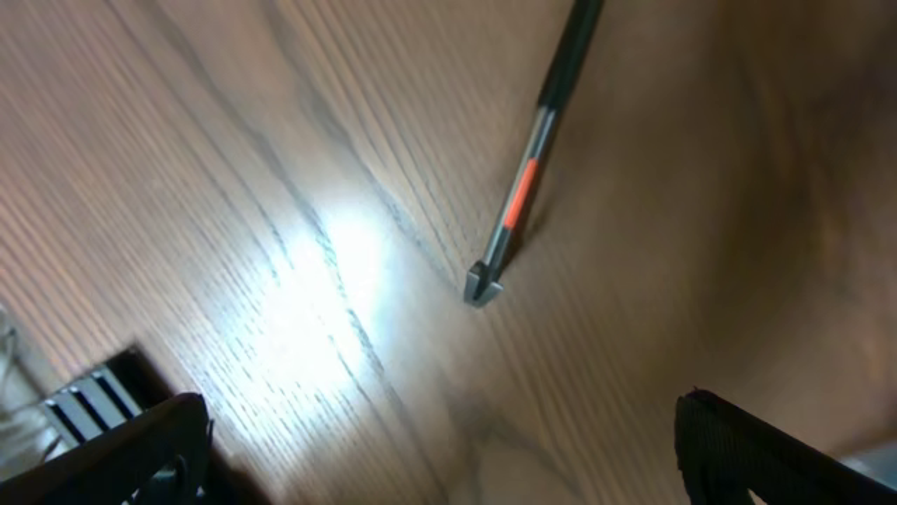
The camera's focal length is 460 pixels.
After going 3 in forward, am I still short of the screwdriver at (484, 288)? (Y/N)
Y.

How far laterally do the gripper fingers have to travel to be aligned with the screwdriver at (484, 288)? (in inches)
0.7 in to the right.

